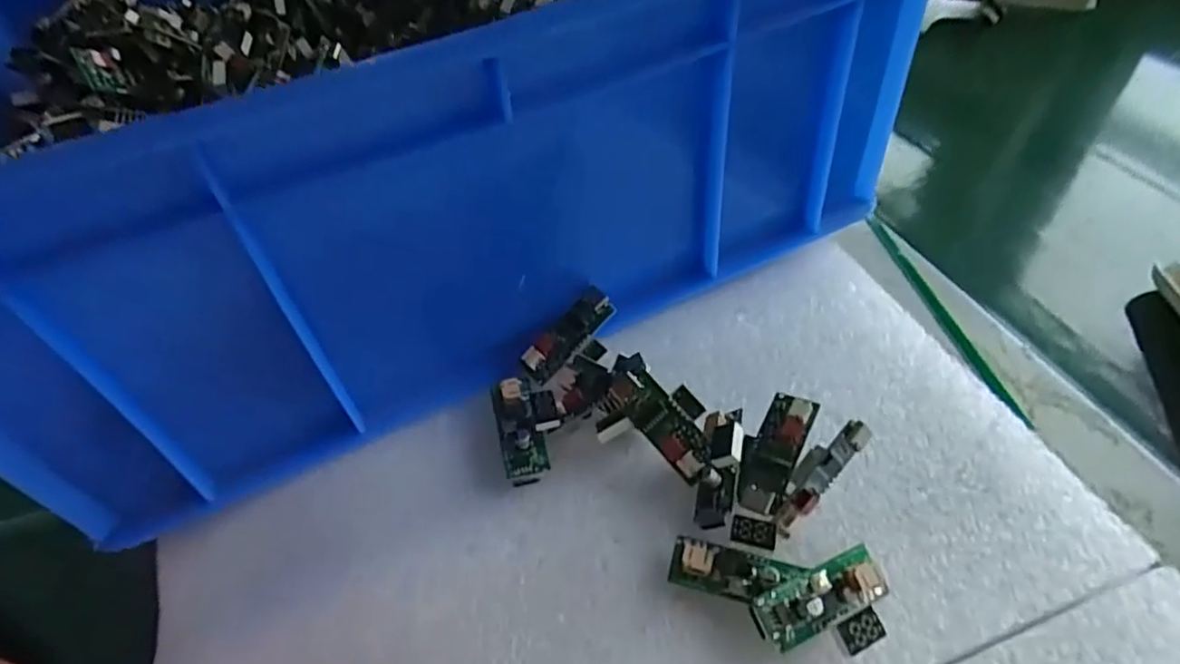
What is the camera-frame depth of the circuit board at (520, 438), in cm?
22.2
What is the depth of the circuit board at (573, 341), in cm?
23.7
